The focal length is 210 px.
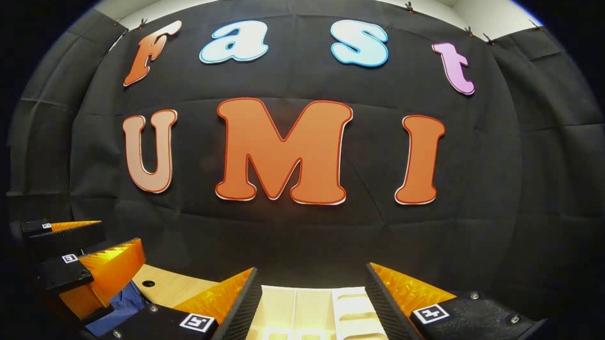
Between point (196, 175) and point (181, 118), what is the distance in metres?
0.187

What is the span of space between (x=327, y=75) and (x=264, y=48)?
0.646 ft

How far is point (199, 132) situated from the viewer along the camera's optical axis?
0.489 metres

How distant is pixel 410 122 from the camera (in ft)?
1.493

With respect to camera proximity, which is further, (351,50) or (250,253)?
(250,253)

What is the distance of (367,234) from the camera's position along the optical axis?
1.676ft

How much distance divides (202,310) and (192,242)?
1.926 feet

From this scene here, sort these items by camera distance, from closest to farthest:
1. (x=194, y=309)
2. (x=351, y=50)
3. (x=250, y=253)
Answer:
(x=194, y=309), (x=351, y=50), (x=250, y=253)

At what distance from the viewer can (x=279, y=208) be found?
513 mm

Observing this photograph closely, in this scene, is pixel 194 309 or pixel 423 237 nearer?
pixel 194 309

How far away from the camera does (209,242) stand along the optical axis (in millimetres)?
548

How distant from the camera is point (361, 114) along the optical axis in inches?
18.14

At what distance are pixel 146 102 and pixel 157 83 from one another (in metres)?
0.076

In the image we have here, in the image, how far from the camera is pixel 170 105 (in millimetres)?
474

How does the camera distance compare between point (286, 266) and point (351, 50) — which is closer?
point (351, 50)

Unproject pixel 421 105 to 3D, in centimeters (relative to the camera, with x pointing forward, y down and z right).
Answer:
(45.0, -19.8, 31.1)

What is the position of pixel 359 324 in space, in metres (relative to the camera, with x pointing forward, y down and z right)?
(0.257, 0.315, 0.104)

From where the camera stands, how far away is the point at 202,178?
50.9 centimetres

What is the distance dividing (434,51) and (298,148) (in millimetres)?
562

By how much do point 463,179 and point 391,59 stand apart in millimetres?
442

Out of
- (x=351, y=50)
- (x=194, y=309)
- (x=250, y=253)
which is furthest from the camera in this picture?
(x=250, y=253)

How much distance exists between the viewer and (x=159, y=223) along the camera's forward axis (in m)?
0.535

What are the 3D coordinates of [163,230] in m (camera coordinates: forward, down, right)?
(0.536, 0.218, -0.460)
